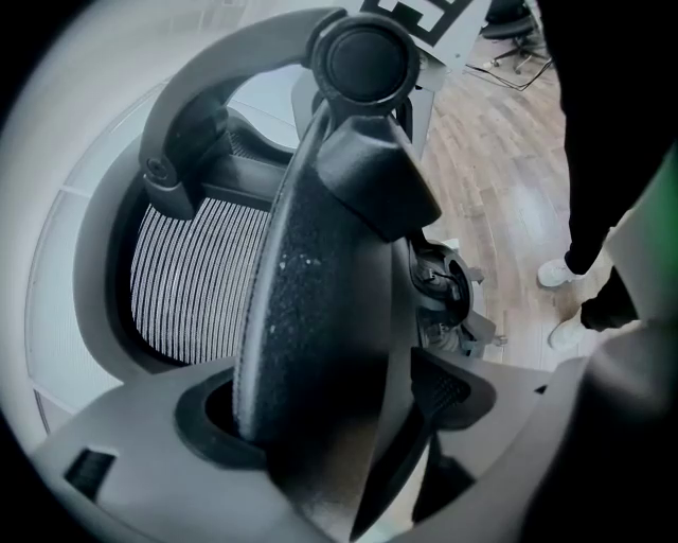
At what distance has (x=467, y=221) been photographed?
81.5 cm

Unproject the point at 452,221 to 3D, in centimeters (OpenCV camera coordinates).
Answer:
(75.0, -33.0, 89.9)

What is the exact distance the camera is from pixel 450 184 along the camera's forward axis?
37.27 inches

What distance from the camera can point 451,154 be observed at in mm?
959

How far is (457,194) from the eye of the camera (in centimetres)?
89.7

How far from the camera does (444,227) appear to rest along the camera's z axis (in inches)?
37.18

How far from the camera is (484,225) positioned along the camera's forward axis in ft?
2.379

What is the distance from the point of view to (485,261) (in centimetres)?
69.6

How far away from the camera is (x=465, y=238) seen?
0.811m

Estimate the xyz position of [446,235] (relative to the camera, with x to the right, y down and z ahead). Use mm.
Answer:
(704, -231, 920)

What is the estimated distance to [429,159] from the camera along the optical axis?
3.738 ft

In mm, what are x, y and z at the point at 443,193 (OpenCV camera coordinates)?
(771, -575, 992)
